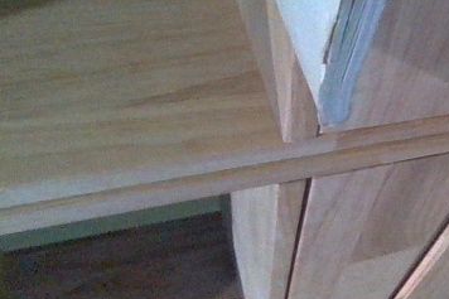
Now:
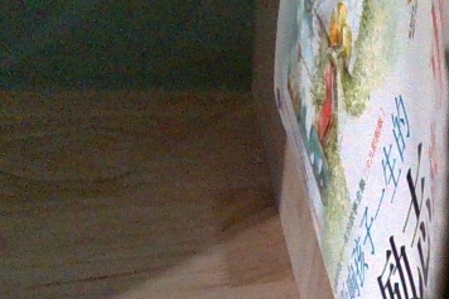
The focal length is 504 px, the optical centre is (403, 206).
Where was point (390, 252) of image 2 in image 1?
out of view
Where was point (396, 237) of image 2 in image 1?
out of view
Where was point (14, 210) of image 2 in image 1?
out of view
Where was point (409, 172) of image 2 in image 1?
out of view
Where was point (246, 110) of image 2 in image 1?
out of view
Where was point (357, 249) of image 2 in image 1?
out of view
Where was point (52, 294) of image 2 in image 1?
out of view
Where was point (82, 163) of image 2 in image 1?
out of view
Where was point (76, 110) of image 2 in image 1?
out of view
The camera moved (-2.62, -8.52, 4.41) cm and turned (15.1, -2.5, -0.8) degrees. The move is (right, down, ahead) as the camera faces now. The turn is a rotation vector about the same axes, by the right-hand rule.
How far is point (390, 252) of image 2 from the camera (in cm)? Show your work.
In image 1: out of view, so can't triangulate
Depth by eye ≈ 11.3 cm
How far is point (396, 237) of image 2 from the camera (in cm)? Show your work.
In image 1: out of view, so can't triangulate
Depth by eye ≈ 10.9 cm
